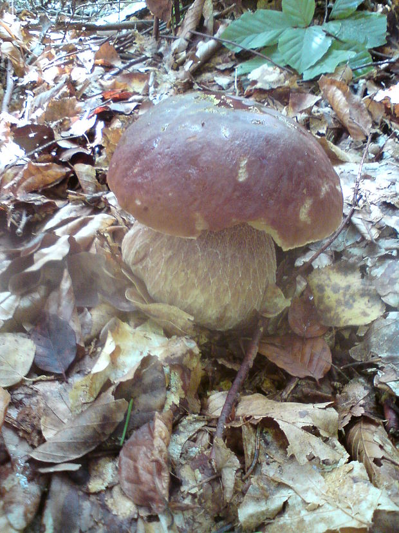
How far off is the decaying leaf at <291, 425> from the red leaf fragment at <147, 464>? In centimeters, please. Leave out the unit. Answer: 8.9
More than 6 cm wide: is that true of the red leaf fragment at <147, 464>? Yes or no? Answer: no
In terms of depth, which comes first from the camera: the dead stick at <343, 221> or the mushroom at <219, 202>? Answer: mushroom
